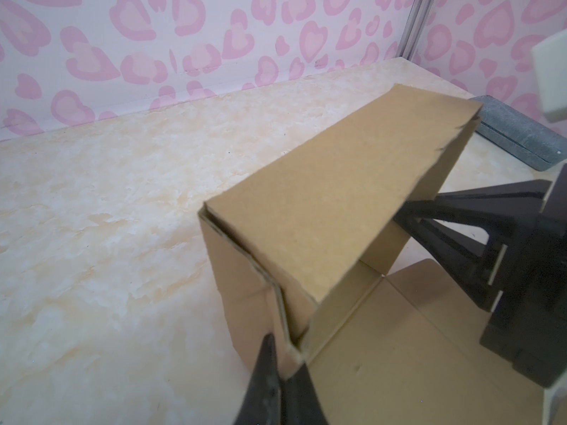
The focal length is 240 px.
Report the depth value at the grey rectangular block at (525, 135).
Maybe 38.0 centimetres.
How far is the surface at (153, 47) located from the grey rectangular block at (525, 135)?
It's about 62.9 centimetres.
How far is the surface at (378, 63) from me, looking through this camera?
61.2 centimetres from the camera.
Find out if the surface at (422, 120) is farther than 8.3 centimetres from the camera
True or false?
True.
